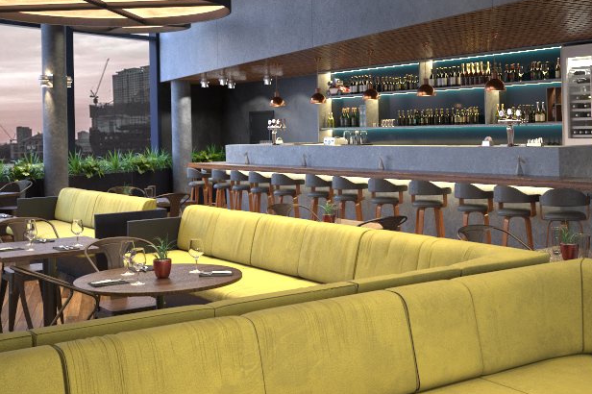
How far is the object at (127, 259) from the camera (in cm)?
535.1
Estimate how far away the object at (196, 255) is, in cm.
538.5
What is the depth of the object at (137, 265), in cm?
499.8
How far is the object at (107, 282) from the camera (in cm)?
504.4
